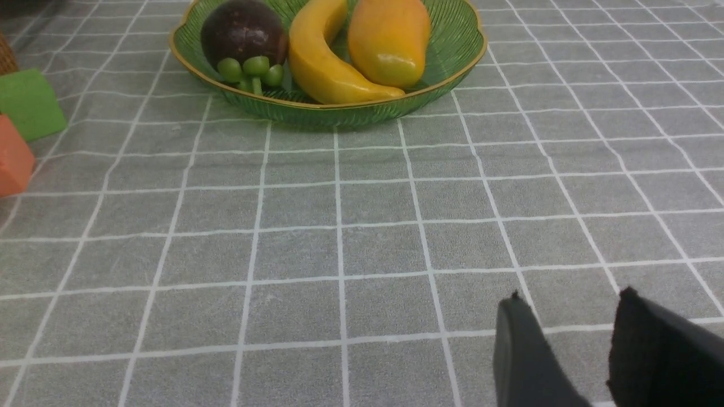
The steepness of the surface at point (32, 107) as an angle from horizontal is 89 degrees.
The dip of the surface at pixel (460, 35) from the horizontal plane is 55 degrees.
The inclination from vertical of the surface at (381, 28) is 75 degrees.
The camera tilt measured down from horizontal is 42 degrees.
